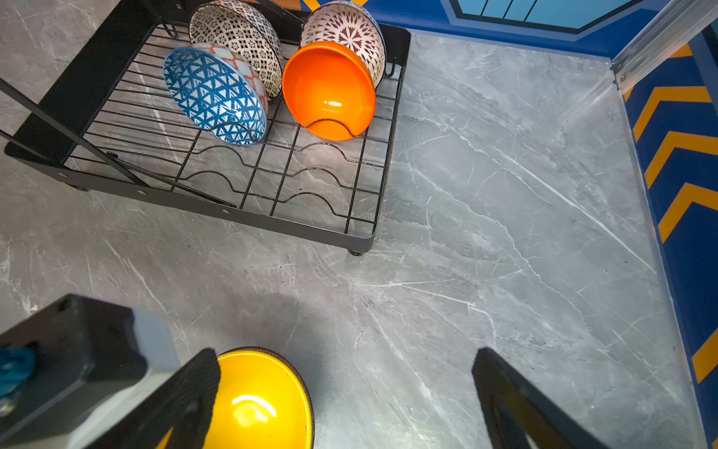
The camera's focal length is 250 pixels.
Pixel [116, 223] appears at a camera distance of 0.318 m.
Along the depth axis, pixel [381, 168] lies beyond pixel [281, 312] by 0.063 m.
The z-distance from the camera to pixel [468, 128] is 0.375 m.
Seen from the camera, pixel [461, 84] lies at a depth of 0.403 m.
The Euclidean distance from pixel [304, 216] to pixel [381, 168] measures 0.122 m.
